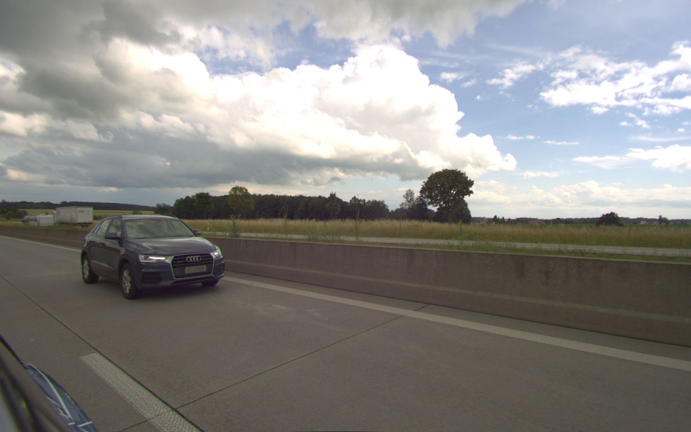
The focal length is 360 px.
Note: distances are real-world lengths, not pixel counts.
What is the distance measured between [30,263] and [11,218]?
45520 millimetres

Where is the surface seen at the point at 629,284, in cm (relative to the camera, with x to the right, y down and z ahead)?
(357, 84, 443)

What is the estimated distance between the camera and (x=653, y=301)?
167 inches

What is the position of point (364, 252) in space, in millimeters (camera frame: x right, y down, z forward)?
(482, 737, 7156)

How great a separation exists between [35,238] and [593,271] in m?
35.7

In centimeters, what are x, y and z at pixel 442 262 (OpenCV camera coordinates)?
(172, 79, 604)

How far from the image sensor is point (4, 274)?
10.2 m

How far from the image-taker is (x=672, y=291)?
4166mm

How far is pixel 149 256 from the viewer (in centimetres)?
939

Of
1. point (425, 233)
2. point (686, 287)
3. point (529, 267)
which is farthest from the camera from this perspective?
point (425, 233)

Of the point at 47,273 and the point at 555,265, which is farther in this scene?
the point at 47,273

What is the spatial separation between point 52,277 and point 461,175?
3531cm

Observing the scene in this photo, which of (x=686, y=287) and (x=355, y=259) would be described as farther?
(x=355, y=259)

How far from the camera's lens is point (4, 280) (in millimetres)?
9065

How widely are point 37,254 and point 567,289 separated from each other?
68.6ft

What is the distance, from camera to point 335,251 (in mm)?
7700

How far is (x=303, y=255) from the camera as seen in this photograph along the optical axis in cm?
828

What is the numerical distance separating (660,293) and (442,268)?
2729 millimetres

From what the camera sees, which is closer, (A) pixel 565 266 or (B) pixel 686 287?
(B) pixel 686 287

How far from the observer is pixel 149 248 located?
978 centimetres

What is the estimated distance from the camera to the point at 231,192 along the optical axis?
210ft

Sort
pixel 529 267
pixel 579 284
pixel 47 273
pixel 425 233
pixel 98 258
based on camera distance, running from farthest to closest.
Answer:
pixel 425 233, pixel 47 273, pixel 98 258, pixel 529 267, pixel 579 284

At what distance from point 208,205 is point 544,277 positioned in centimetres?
7468
